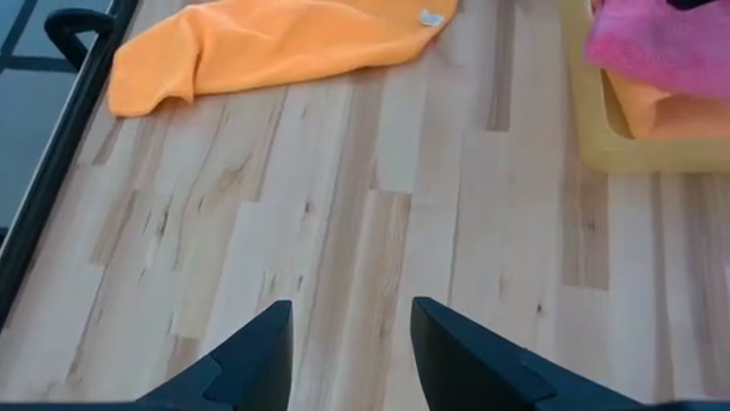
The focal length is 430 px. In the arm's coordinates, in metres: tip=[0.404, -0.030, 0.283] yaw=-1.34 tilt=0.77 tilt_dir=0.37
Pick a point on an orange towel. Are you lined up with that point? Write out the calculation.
Orange towel: at (665, 109)
Spot straight below the gripper: (370, 397)
Error right in the image ≈ 0.257 m
Error up in the image ≈ 0.214 m
Image right, in the arm's axes = (cos(yaw), sin(yaw)) = (cos(-1.34), sin(-1.34)) = (0.229, -0.973)
Image up, in the arm's axes = (-sin(yaw), cos(yaw)) = (0.973, 0.229)
Move = error right · image right + error up · image up = 0.257 · (0.229, -0.973) + 0.214 · (0.973, 0.229) = (0.267, -0.201) m
Target = tip + move = (0.404, -0.030) + (0.267, -0.201) = (0.671, -0.231) m
Length of the move = √(0.267² + (-0.201)²) = 0.334 m
Lined up (within 0.02 m)? 0.334 ≥ 0.02, so no
